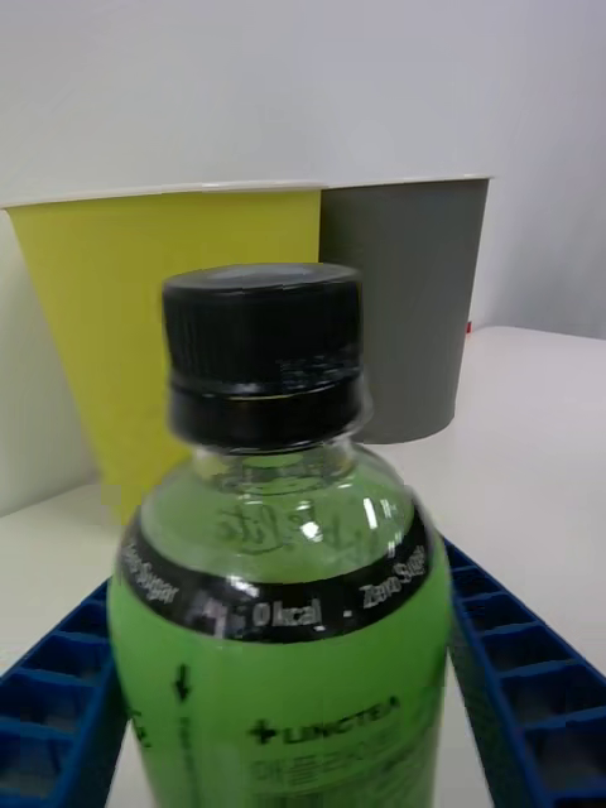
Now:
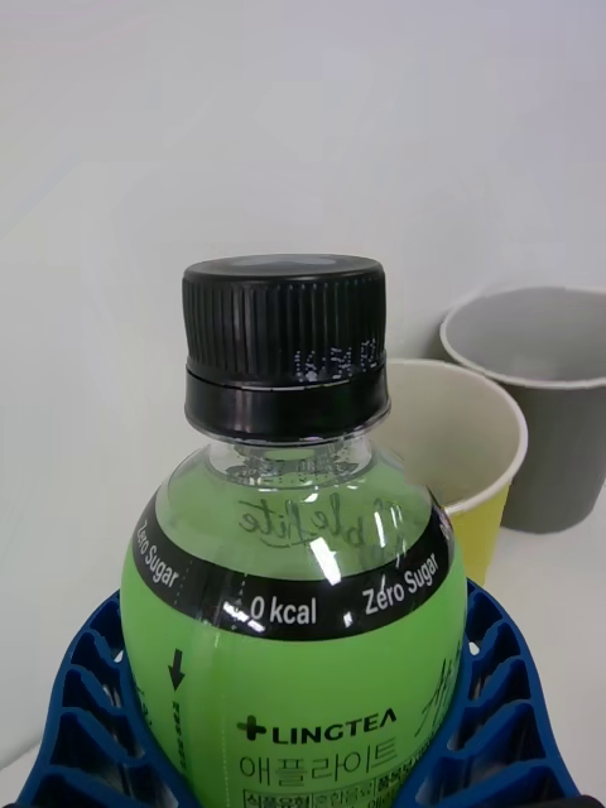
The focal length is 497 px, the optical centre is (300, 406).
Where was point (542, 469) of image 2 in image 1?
[381, 327]
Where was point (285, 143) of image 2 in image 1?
out of view
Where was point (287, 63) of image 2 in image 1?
out of view
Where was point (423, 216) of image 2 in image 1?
[246, 57]
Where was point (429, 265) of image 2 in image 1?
[258, 122]
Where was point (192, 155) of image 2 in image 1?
out of view
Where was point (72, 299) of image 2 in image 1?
out of view
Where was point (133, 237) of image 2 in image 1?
out of view
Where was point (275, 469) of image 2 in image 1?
moved
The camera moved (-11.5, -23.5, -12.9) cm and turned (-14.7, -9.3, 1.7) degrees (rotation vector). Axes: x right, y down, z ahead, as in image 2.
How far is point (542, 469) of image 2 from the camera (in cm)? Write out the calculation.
In image 1: (381, 327)
Lens distortion: small
Without the rotation = (381, 327) rotated by (14.7, 9.3, -1.7) degrees = (473, 176)
Shift in y = 176 - 469 = -293 px
Pixels from centre = 176 - 406 = -230 px
Depth = (focal length * move down - pixels from centre * move ahead) / shift = (497 * (-23.5) - (-230) * (-12.9)) / (-293) = (-11679.5 - 2967) / (-293) = -14646.5 / (-293) = 50.0 cm
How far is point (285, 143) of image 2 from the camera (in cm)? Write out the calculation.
In image 1: out of view, so can't triangulate
Depth by eye ~ 38.4 cm
